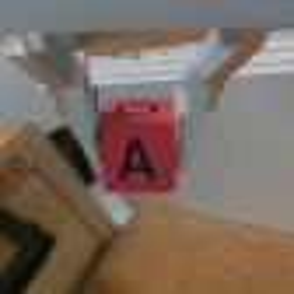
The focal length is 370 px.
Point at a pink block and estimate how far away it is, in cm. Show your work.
Location: (138, 138)
Edges: (99, 145), (173, 145)
Apparent span = 173 − 99 = 74 px
Real span ≈ 3.6 cm
Depth = focal length × real span ÷ apparent span = 370 × 3.6 ÷ 74 = 18.0 cm
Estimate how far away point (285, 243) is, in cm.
43.8
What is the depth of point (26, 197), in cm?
42.3
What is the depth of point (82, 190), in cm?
48.2
